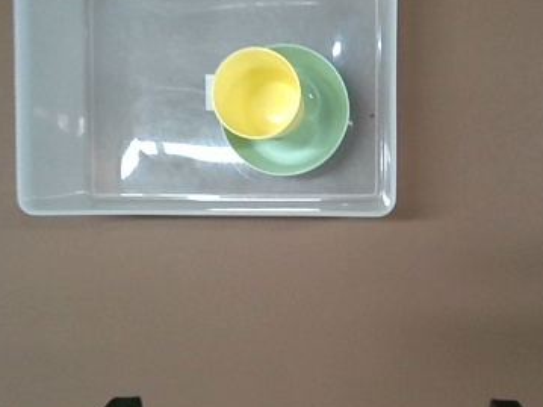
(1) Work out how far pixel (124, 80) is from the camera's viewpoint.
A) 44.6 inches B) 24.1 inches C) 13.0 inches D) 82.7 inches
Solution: B) 24.1 inches
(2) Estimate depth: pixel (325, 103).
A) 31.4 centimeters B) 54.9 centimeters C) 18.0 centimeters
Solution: B) 54.9 centimeters
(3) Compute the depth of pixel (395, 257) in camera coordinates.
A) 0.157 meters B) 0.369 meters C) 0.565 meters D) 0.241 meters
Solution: C) 0.565 meters
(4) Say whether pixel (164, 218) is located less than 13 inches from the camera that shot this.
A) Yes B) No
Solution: B) No
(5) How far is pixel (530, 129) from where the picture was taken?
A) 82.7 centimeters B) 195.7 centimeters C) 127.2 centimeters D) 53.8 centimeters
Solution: D) 53.8 centimeters
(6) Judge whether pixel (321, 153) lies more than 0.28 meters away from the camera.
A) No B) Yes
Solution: B) Yes
